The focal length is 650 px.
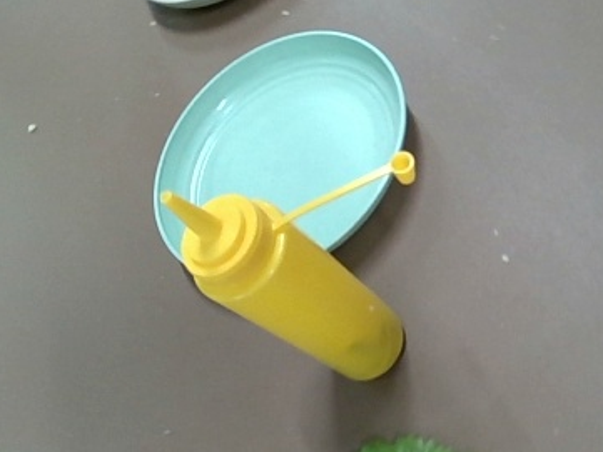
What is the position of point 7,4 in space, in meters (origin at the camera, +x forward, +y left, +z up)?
(0.813, 0.346, 0.262)

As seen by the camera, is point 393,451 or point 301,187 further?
point 301,187

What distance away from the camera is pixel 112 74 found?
0.640m

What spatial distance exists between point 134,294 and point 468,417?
27.2 cm

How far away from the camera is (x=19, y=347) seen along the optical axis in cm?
52.8

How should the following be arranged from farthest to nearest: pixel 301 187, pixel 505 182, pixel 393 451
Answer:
1. pixel 301 187
2. pixel 505 182
3. pixel 393 451

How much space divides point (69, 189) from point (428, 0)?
34.3cm

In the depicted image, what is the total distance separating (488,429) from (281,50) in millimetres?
318

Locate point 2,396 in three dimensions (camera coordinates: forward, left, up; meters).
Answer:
(0.511, 0.230, -0.132)

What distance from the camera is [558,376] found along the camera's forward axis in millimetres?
316

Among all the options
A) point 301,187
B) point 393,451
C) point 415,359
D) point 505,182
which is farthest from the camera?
point 301,187

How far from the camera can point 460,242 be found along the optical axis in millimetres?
378

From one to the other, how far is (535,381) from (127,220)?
346 mm

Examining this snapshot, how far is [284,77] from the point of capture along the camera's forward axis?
506 mm

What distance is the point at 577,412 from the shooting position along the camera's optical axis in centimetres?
30.4

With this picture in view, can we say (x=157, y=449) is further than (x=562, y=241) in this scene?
Yes

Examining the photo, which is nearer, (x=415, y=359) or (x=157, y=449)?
(x=415, y=359)

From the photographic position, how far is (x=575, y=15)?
412 millimetres

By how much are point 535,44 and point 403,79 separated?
3.61 inches

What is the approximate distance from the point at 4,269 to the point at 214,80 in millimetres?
252

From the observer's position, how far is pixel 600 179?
0.353 meters

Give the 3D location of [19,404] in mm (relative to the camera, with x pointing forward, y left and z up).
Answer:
(499, 213, -136)

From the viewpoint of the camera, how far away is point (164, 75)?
1.965 feet
